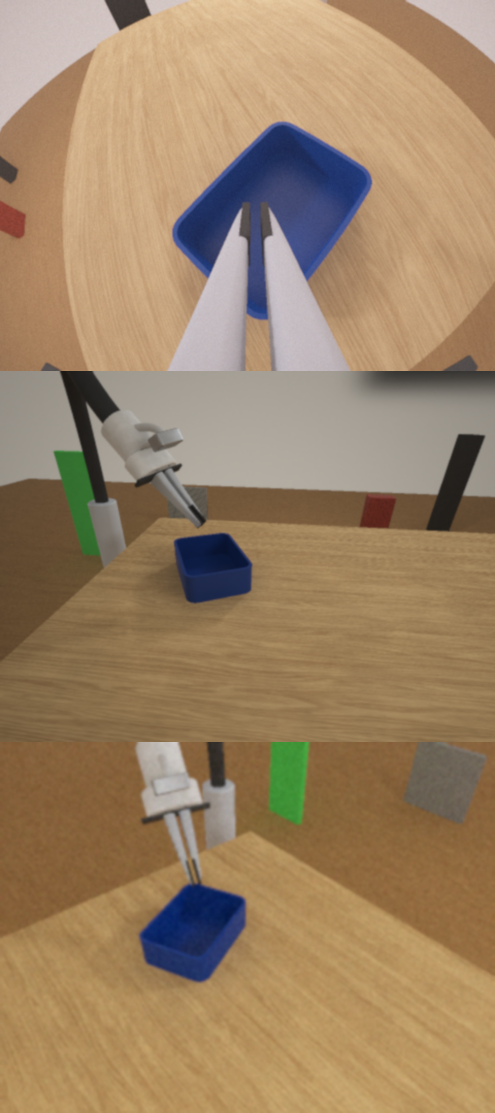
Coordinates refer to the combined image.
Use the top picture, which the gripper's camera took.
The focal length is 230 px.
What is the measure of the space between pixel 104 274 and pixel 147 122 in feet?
0.84

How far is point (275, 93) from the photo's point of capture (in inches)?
13.43

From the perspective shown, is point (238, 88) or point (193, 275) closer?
point (193, 275)

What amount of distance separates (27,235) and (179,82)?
229.1cm

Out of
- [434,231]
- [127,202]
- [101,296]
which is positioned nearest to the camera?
[434,231]

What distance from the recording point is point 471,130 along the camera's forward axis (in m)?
0.26

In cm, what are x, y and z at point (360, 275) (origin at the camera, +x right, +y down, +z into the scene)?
(11.9, 9.6, 20.7)

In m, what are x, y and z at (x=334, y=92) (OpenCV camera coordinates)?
(0.140, -0.152, 0.327)

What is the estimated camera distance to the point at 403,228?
219mm

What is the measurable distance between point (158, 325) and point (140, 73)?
1.648ft

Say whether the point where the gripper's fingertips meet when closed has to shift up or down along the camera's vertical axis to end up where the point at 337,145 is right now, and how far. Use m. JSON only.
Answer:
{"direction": "up", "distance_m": 0.073}

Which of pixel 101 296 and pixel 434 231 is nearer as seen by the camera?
pixel 434 231

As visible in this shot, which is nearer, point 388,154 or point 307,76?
point 388,154

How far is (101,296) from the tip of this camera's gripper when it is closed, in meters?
0.25

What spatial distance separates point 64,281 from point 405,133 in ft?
6.38

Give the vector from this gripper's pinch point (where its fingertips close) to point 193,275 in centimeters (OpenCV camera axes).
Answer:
(-6.6, 8.0, 8.5)

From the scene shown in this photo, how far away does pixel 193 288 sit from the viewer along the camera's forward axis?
0.23 m

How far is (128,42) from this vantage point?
574 mm

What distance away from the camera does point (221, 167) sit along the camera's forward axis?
291 millimetres

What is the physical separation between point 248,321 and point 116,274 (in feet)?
0.58

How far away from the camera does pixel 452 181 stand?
230mm

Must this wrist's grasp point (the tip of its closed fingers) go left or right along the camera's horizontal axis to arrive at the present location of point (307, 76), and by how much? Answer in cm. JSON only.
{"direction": "right", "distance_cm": 9.6}

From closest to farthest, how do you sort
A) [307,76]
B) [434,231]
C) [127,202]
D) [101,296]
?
[434,231] → [101,296] → [127,202] → [307,76]

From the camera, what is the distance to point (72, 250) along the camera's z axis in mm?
269

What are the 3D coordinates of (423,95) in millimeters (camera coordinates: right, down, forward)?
(323, -168, 306)

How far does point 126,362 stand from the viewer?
0.625 ft

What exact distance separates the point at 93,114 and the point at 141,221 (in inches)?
12.58
